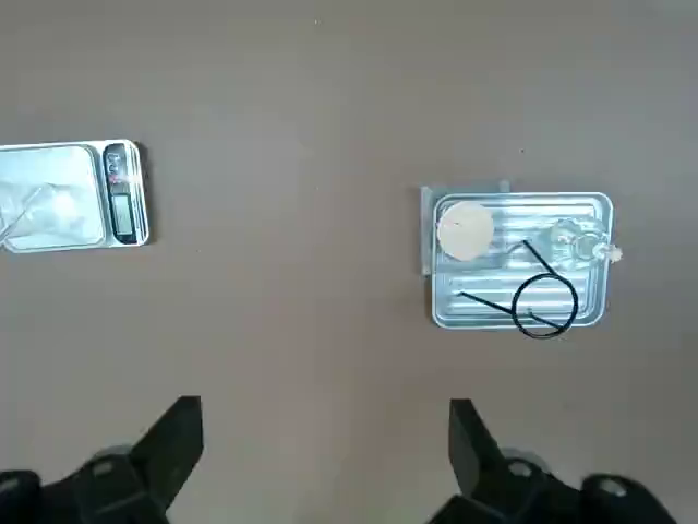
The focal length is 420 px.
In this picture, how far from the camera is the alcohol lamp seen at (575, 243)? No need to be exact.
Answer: ~24 in
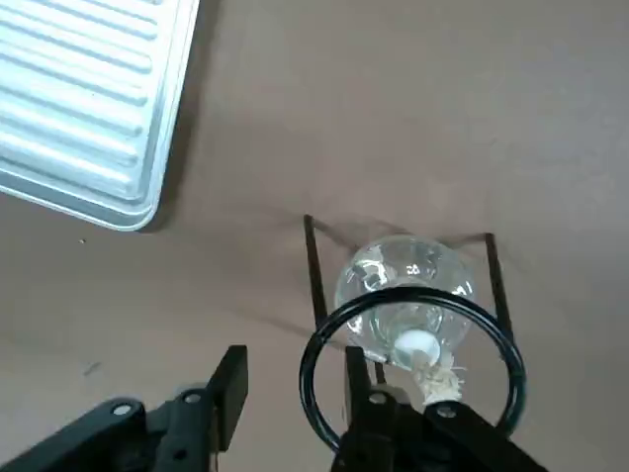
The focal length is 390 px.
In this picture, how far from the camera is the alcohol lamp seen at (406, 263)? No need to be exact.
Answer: ~8 in
